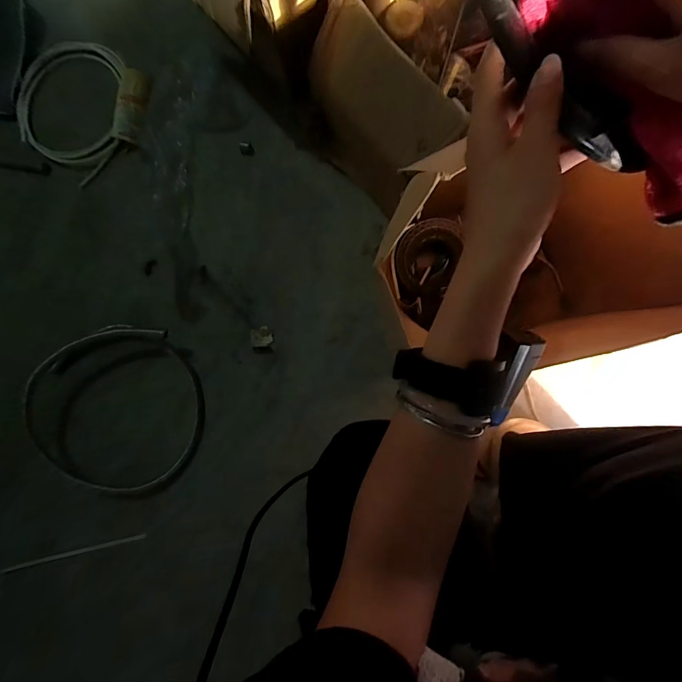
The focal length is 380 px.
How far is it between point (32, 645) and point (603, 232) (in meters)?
1.152

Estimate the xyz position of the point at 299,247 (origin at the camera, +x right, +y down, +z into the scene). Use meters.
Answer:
(-0.079, -0.171, 0.685)

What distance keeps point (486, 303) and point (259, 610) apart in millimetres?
705

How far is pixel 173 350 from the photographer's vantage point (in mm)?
685

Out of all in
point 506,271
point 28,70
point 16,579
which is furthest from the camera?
point 28,70

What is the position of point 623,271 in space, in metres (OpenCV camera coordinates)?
(0.350, -0.087, 0.480)

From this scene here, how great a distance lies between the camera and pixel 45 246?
0.791 metres

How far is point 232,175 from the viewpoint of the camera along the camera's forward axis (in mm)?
692

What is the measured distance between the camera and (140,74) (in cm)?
73.0

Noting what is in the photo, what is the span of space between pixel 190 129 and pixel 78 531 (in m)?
0.780

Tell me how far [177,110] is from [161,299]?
37.5cm

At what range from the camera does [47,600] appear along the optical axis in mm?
675

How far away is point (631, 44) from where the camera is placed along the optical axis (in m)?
0.197

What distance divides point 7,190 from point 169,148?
1.188 feet

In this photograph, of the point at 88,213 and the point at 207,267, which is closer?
the point at 207,267

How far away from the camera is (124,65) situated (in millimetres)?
742

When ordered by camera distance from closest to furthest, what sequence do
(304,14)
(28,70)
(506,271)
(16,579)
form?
(506,271) < (304,14) < (16,579) < (28,70)

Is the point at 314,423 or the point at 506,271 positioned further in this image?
the point at 314,423

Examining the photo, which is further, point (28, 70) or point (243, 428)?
point (28, 70)

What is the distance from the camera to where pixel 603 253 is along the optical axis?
0.499 metres

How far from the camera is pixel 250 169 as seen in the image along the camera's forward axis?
69.1cm

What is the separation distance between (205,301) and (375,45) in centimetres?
48.7

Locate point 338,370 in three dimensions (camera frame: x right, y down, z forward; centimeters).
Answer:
(-0.8, 5.5, 70.2)
